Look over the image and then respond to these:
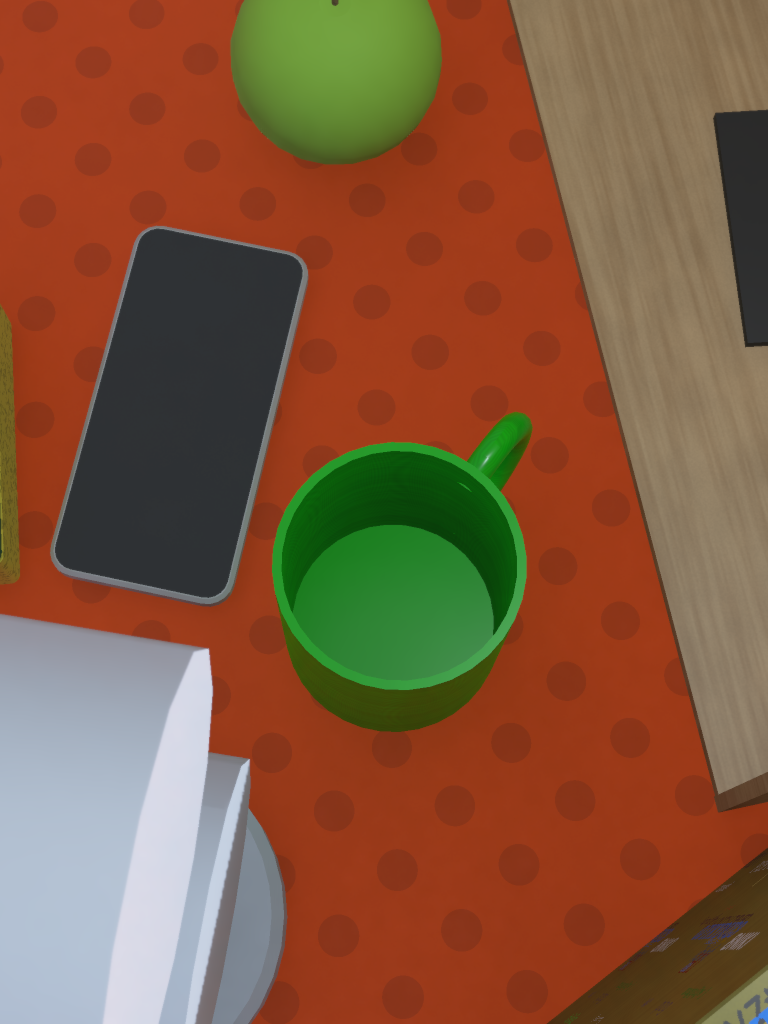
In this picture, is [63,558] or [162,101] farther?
[162,101]

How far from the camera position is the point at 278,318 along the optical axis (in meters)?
0.64

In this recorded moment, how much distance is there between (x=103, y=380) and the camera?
629 mm

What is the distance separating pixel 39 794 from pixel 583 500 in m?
0.40

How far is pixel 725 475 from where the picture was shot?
625mm

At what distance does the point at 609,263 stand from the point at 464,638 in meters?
0.16

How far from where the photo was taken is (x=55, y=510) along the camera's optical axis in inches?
24.54

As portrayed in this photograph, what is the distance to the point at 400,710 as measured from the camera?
1.810 feet

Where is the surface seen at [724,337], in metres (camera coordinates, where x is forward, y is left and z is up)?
(0.640, -0.132, 0.068)

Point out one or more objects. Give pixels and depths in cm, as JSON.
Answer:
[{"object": "mug", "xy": [402, 577], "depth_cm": 61.5}]

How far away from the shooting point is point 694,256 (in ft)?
2.13

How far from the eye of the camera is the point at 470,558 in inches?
24.15

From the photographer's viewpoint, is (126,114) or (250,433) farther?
(126,114)

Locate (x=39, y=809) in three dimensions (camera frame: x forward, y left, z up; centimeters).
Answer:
(25.0, 5.2, -4.5)

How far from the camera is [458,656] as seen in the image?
0.61 m

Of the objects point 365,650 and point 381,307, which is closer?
point 365,650

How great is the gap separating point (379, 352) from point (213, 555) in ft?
0.34

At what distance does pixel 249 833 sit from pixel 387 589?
0.11m
